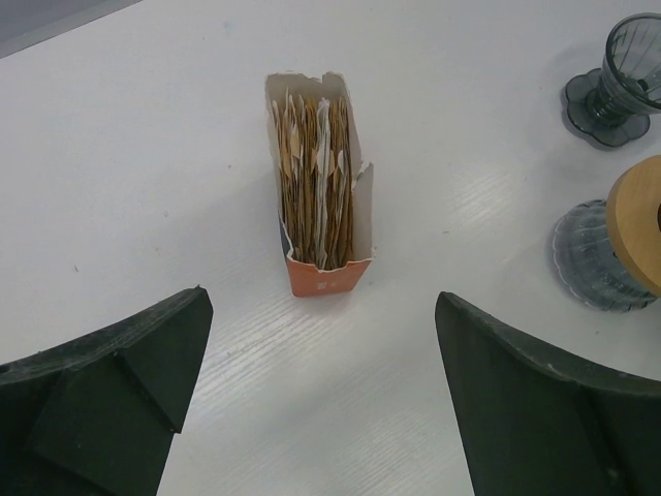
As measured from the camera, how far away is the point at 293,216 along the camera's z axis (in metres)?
0.295

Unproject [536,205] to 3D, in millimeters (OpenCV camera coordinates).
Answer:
(205, -47, 408)

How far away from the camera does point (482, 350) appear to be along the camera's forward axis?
0.328 ft

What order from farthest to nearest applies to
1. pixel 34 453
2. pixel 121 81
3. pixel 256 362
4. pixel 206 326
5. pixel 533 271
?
pixel 121 81, pixel 533 271, pixel 256 362, pixel 206 326, pixel 34 453

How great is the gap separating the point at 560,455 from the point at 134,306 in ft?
1.187

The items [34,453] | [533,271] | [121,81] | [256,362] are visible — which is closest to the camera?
[34,453]

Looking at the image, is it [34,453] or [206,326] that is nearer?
[34,453]

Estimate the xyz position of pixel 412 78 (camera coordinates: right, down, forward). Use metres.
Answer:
(0.085, -0.189, 0.438)

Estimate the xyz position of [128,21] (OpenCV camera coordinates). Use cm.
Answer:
(-22.4, -25.0, 43.4)

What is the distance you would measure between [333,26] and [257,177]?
20.1cm

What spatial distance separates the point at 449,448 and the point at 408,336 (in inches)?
3.93

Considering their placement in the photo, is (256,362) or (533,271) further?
(533,271)

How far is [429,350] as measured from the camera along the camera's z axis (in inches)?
14.30

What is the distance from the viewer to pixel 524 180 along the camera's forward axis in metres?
0.414

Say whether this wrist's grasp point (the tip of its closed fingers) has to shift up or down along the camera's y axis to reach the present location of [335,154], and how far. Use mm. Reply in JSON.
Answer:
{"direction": "up", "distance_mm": 84}

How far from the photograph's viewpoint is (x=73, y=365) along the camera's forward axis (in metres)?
0.077

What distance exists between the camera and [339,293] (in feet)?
1.217

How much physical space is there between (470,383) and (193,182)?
1.135ft

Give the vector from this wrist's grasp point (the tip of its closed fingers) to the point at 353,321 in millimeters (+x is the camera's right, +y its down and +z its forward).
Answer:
(22, 47, 216)

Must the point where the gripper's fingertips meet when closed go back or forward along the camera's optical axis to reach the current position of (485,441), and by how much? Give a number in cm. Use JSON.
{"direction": "back", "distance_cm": 5.1}

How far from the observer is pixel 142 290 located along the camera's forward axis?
1.182 feet

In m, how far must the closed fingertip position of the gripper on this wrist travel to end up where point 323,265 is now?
0.162

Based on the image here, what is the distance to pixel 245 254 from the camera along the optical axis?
0.375 m

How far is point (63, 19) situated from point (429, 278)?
1.549 ft

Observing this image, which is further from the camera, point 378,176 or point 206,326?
point 378,176

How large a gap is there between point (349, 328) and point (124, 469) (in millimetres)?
281

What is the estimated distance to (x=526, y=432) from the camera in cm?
7.7
